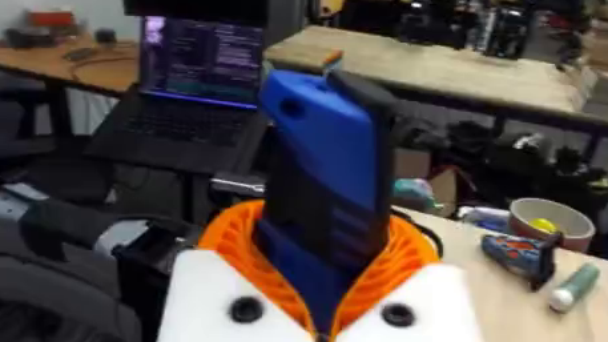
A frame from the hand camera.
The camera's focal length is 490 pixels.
Could you estimate how far the point at (499, 190) is from the camera? Answer: 2.57 m
The point at (468, 11): how much farther than the point at (479, 121)? Answer: 0.58 m
Check whether the point at (522, 188) lies at a greater depth than the point at (148, 111). Reply YES or NO. Answer: YES
